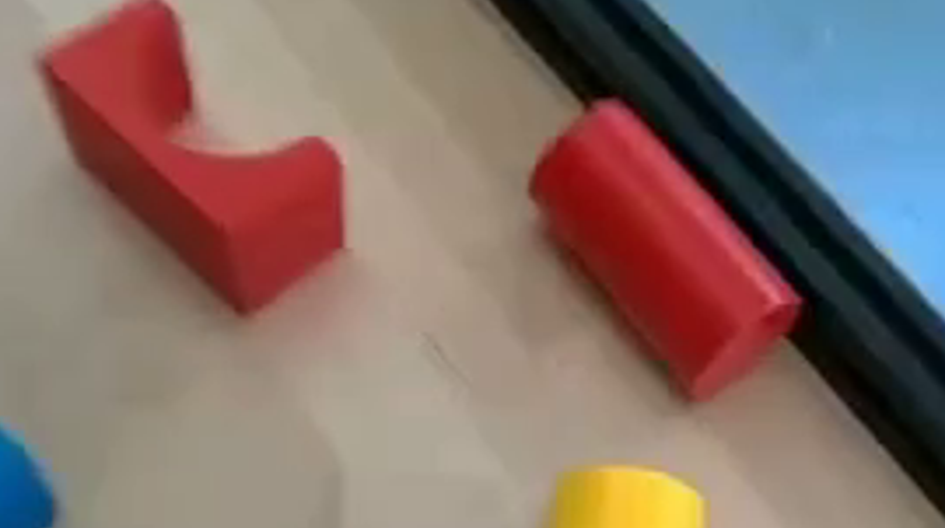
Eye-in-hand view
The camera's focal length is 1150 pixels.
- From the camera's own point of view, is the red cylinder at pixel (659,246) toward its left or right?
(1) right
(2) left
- 1
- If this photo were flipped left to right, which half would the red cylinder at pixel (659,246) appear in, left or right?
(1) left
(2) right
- 1
